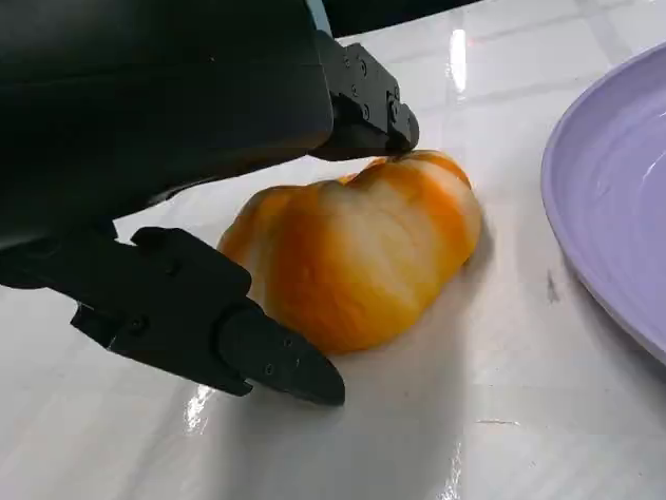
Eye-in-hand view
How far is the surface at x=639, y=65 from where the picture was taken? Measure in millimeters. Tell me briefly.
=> The depth of the surface at x=639, y=65 is 159 millimeters.
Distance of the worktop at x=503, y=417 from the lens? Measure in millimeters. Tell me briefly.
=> From where the picture was taken, the worktop at x=503, y=417 is about 118 millimeters away.
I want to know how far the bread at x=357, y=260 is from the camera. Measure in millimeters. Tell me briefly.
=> In this image, the depth of the bread at x=357, y=260 is roughly 128 millimeters.
